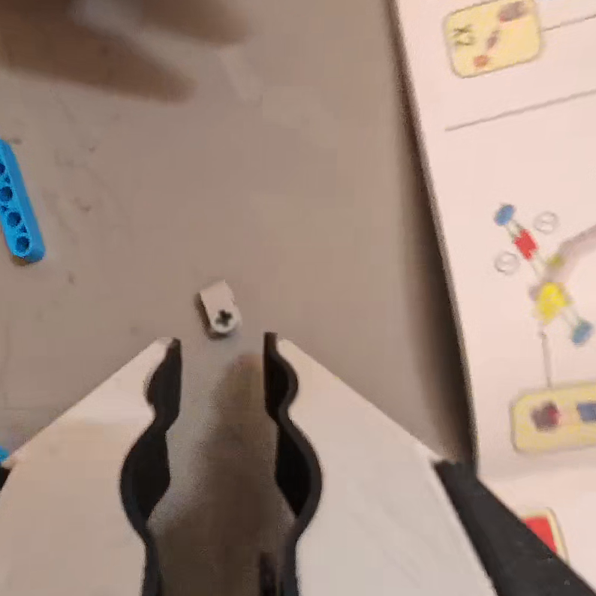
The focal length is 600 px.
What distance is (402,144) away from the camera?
0.584ft

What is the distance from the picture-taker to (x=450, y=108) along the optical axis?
169mm

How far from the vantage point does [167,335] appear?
0.571 feet

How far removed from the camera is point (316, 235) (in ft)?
0.576

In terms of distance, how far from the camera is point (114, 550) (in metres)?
0.072

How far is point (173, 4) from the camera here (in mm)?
192
